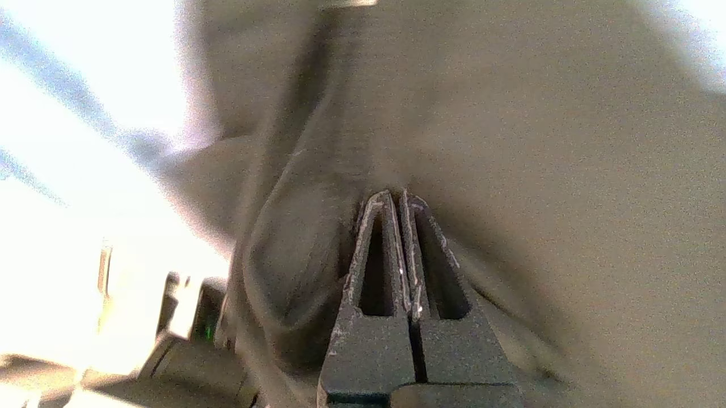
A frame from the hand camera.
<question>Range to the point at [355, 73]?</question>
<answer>It's about 5.3 inches away.</answer>
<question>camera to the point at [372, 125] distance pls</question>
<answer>5.3 inches, roughly.</answer>
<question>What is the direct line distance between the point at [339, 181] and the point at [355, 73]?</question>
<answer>Estimated: 1.6 inches.</answer>
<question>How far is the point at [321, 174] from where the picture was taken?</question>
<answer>Close to 5.4 inches.</answer>
